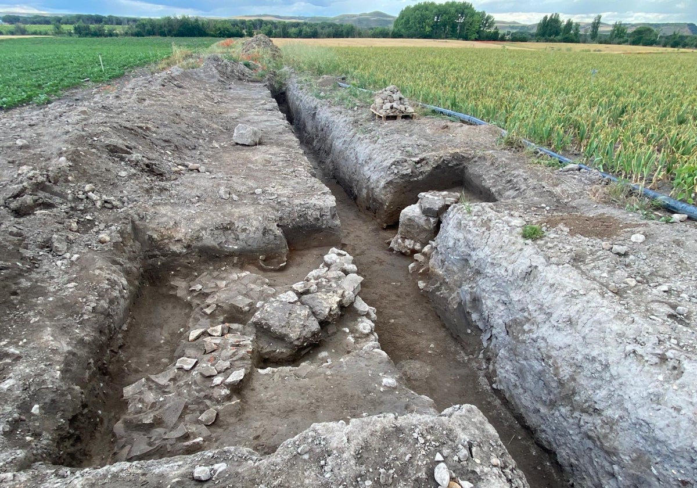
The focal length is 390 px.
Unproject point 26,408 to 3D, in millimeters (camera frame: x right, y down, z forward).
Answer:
(-2072, 1060, 2508)

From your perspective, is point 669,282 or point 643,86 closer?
point 669,282

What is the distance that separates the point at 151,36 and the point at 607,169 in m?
50.7

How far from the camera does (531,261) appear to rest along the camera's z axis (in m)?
3.67

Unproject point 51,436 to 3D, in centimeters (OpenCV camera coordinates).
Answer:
(-189, 123, 248)

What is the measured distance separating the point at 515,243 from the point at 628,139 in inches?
108

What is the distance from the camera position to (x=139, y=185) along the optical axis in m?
5.33

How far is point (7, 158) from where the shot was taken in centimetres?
482

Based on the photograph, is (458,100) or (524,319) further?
(458,100)

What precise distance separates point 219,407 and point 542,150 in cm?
566

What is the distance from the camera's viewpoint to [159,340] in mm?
3877

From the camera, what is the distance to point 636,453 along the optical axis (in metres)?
2.51

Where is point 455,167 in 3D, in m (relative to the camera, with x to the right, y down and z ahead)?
(1.80, -1.30, 6.57)

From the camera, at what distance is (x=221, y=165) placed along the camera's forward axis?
21.6 feet

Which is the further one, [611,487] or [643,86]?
[643,86]

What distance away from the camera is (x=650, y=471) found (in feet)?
7.95

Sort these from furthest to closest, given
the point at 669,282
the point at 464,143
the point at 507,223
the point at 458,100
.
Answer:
1. the point at 458,100
2. the point at 464,143
3. the point at 507,223
4. the point at 669,282

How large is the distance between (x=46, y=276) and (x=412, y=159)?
5106mm

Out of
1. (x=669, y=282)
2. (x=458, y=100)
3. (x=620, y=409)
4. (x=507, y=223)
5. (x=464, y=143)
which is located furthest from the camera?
(x=458, y=100)

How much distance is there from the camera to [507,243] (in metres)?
4.06

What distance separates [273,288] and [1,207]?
292 centimetres

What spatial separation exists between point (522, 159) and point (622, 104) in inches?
106

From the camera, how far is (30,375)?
105 inches
